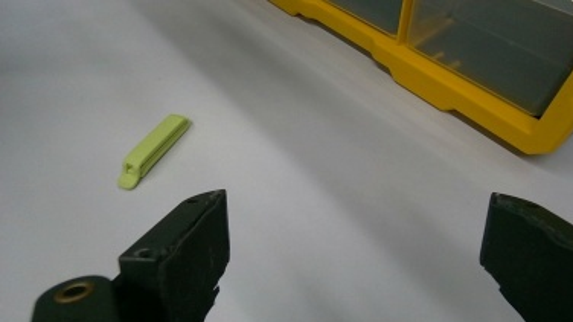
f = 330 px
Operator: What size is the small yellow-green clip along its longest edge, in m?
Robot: around 0.06 meters
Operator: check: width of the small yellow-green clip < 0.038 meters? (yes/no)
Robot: yes
